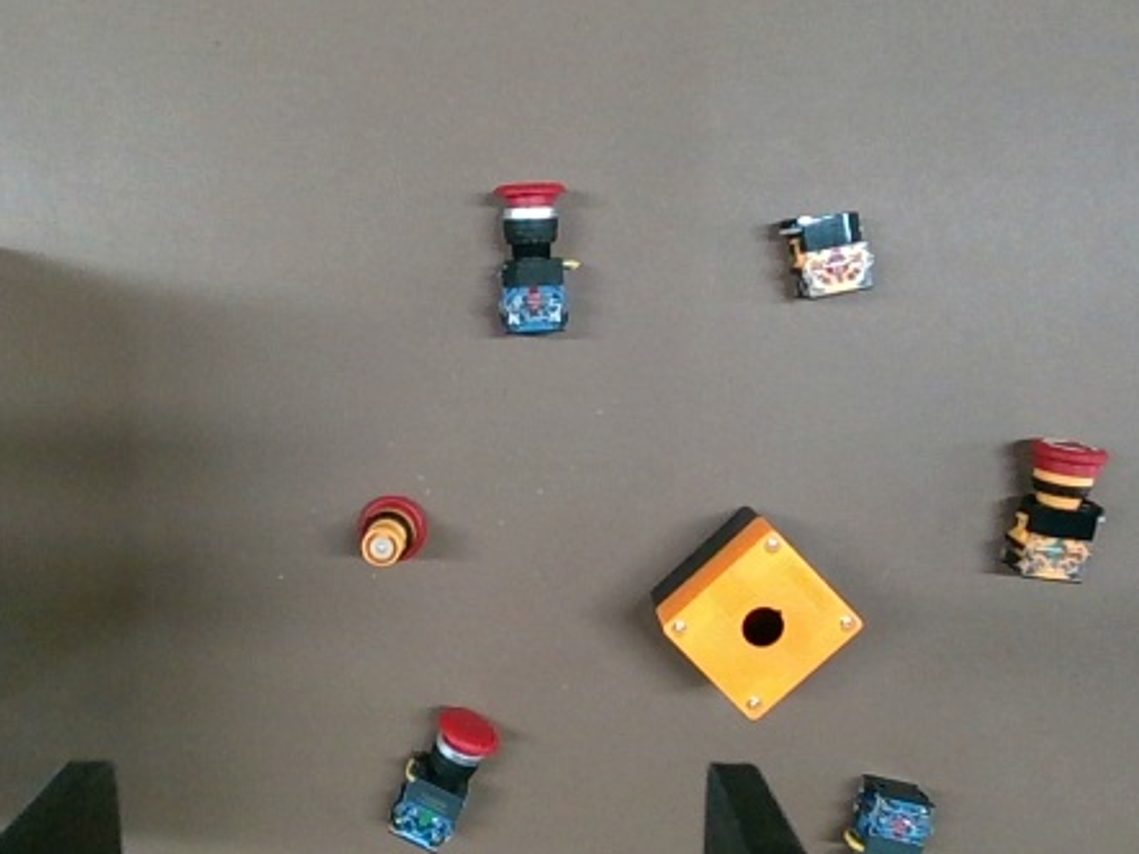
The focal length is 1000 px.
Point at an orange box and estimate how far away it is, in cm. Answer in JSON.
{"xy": [749, 610], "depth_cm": 50.8}
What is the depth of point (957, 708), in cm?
57.9
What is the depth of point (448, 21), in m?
0.524
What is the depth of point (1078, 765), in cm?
58.3
